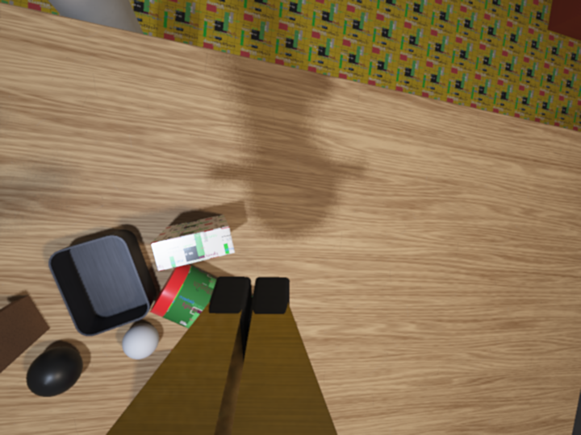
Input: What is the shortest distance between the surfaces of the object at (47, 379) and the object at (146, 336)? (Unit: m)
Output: 0.05 metres
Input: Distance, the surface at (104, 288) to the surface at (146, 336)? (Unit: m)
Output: 0.08 metres
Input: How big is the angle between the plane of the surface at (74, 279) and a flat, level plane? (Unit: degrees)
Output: 89°
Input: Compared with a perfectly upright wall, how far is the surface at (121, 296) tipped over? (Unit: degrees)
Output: 90°
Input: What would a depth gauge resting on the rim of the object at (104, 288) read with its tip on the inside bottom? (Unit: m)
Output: 0.05 metres
